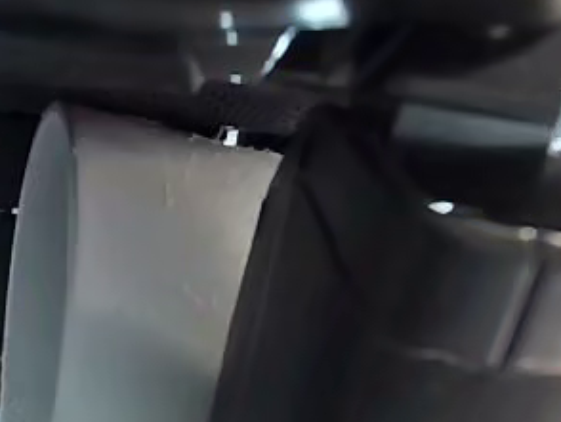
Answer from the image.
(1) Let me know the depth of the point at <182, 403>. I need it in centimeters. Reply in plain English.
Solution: 8.5 cm, roughly.
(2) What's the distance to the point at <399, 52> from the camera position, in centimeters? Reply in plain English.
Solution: That's 5.7 cm.
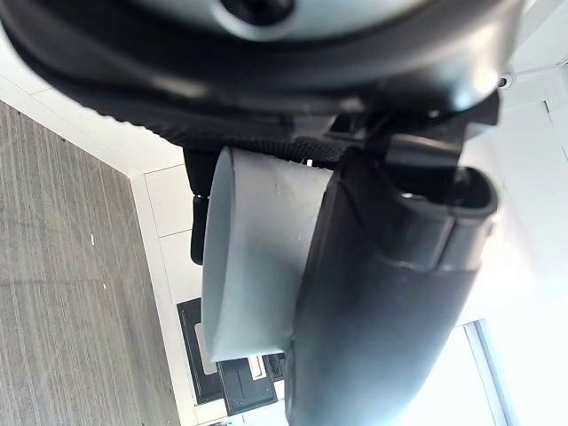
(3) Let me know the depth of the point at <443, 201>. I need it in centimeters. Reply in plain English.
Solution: 6.1 cm, roughly.
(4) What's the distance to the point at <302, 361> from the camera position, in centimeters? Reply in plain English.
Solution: That's 7.7 cm.
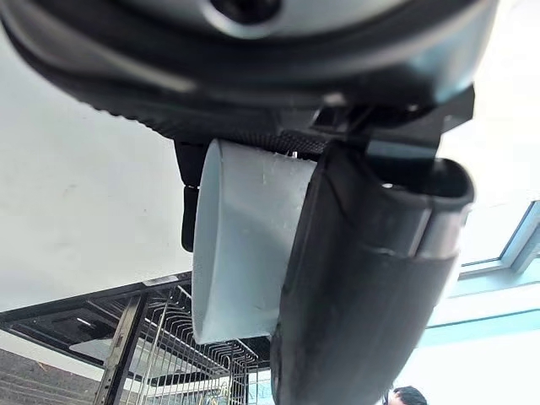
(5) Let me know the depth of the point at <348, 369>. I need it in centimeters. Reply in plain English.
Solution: 6.6 cm, roughly.
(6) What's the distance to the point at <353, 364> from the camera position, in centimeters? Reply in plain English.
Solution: That's 6.5 cm.
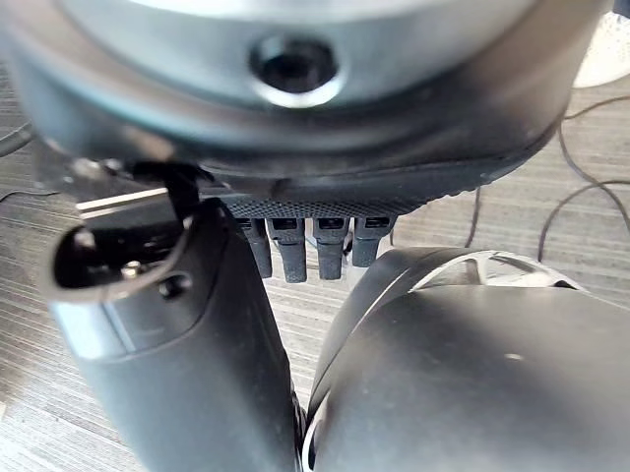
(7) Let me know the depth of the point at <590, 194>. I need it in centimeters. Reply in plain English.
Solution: 56.7 cm, roughly.
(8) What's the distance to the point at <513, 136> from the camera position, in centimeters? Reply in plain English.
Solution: That's 5.9 cm.
